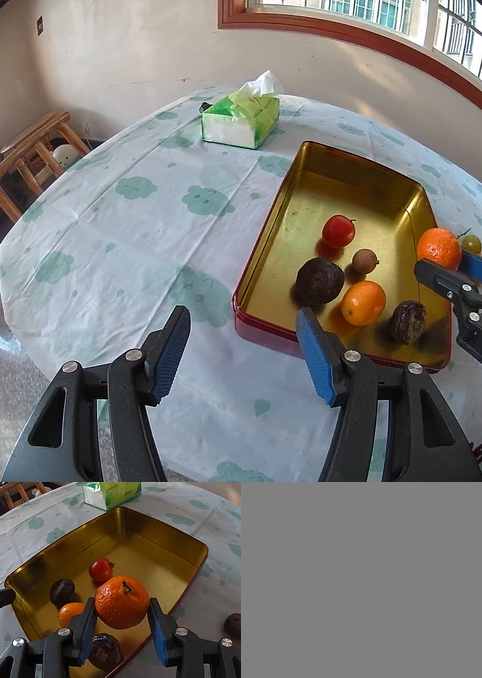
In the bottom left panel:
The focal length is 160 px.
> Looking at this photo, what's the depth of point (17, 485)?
approximately 60.8 centimetres
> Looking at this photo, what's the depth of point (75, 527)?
approximately 31.2 centimetres
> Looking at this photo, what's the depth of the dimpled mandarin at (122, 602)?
approximately 10.0 centimetres
